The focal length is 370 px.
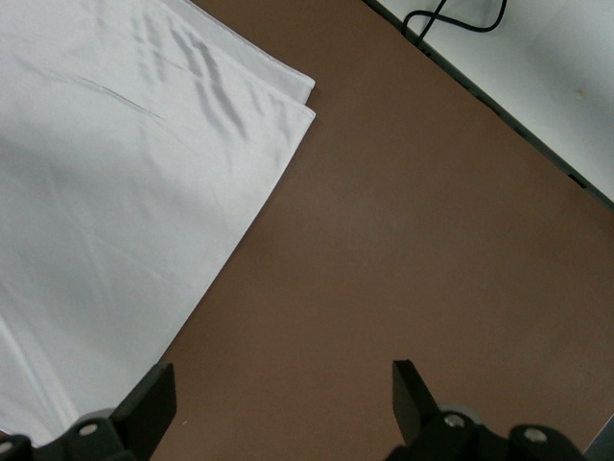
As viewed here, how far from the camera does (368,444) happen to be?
636 mm

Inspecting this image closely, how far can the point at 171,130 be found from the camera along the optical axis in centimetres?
54.7

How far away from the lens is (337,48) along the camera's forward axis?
1.827 ft

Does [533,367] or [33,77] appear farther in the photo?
[533,367]

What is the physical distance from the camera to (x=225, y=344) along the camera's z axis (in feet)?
1.948

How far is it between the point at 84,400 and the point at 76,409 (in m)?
0.020

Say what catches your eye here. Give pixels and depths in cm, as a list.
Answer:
- cloth [115,192]: 55.0 cm

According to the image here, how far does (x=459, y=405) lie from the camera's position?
25.28 inches

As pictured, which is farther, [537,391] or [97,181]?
[537,391]

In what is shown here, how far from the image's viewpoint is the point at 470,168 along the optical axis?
1.956 ft

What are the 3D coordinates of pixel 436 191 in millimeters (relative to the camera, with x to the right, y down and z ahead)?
(205, -65, 595)

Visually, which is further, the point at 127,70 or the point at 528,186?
the point at 528,186

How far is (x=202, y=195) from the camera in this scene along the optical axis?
562 mm

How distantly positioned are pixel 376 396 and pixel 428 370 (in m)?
0.099

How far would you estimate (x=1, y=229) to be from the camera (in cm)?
54.1

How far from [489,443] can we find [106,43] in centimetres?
63.4

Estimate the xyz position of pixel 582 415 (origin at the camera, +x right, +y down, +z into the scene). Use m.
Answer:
(0.495, 0.331, 0.666)

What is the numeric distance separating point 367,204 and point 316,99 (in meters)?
0.179
